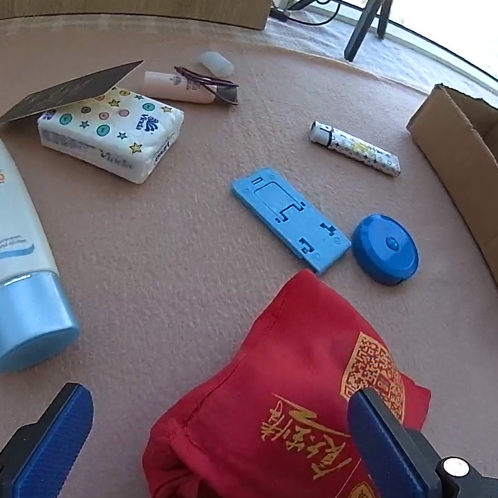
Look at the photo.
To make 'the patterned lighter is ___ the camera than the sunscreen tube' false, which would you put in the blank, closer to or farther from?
Closer to.
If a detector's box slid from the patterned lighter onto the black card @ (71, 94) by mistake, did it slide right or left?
Left.
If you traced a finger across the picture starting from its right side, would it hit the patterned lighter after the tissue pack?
No.
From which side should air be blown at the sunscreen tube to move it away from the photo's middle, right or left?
Right.
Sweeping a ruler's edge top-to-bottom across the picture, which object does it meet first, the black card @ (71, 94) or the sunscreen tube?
The black card.
